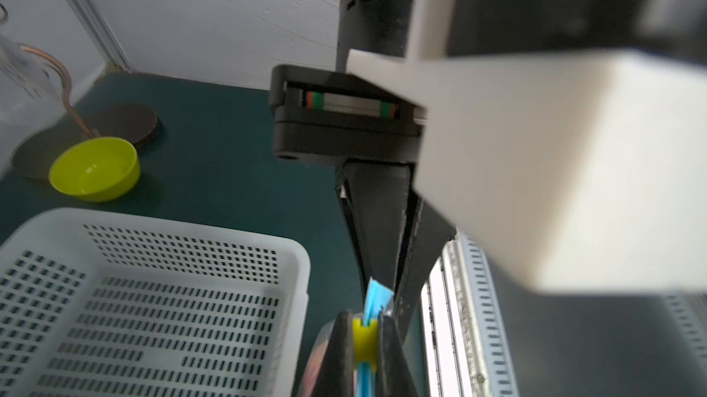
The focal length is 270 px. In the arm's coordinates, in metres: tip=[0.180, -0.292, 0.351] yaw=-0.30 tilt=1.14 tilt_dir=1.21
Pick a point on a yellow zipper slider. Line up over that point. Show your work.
Yellow zipper slider: at (366, 342)
Going straight down, the gripper lands at: (336, 386)
Gap right in the image: about -0.002 m
Gap up in the image: about -0.004 m
Image right, in the arm's axes = (cos(yaw), sin(yaw)) = (cos(-0.30), sin(-0.30)) = (0.955, -0.296)
Image up, in the arm's axes = (-sin(yaw), cos(yaw)) = (0.296, 0.955)
Move = gap right * image right + gap up * image up = -0.002 * (0.955, -0.296) + (-0.004) * (0.296, 0.955) = (-0.003, -0.003) m
New position = tip + move = (0.180, -0.292) + (-0.003, -0.003) = (0.177, -0.295) m
Distance to move = sqrt((-0.003)^2 + (-0.003)^2) = 0.004 m
Lined up already (within 0.02 m)? 0.004 < 0.02, so yes
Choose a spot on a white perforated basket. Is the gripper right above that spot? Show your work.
White perforated basket: at (132, 312)
Going straight down, the gripper lands at: (336, 386)
Gap right in the image: about -0.284 m
Gap up in the image: about 0.075 m
Image right, in the arm's axes = (cos(yaw), sin(yaw)) = (cos(-0.30), sin(-0.30)) = (0.955, -0.296)
Image up, in the arm's axes = (-sin(yaw), cos(yaw)) = (0.296, 0.955)
Move = gap right * image right + gap up * image up = -0.284 * (0.955, -0.296) + 0.075 * (0.296, 0.955) = (-0.249, 0.156) m
New position = tip + move = (0.180, -0.292) + (-0.249, 0.156) = (-0.069, -0.136) m
Distance to move = sqrt((-0.249)^2 + 0.156^2) = 0.294 m
Lined up (within 0.02 m)? 0.294 >= 0.02, so no
